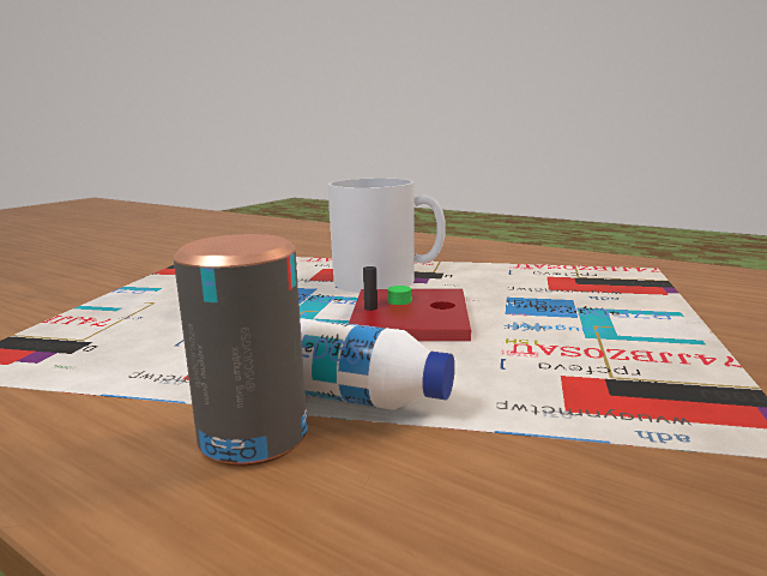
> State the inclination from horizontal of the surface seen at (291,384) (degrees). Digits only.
90
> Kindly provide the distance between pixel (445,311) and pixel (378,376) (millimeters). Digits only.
196
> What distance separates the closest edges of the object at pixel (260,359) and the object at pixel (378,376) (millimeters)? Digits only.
9
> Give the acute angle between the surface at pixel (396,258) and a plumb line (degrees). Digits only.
1
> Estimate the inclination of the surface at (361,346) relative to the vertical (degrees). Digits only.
52
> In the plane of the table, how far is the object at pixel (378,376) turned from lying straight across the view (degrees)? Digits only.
21
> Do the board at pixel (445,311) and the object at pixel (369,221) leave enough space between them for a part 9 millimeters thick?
Yes
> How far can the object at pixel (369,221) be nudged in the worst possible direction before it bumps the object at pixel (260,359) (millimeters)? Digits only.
273
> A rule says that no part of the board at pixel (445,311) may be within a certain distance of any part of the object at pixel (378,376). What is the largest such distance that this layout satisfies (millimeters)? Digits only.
72
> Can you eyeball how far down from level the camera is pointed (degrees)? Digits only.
16
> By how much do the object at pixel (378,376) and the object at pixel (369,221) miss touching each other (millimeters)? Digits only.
213
